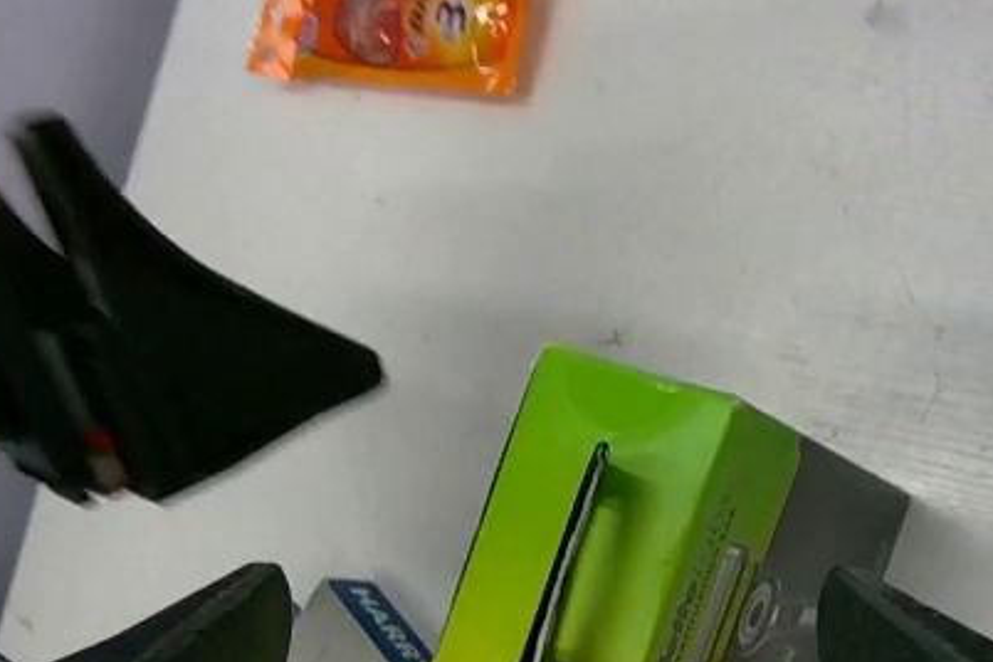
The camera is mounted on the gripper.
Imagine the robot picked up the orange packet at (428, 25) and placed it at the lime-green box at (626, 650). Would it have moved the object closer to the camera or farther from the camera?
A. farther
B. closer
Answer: B. closer
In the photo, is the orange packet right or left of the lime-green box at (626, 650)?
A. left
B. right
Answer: A. left
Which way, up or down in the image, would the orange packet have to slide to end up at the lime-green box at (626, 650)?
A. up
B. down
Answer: B. down
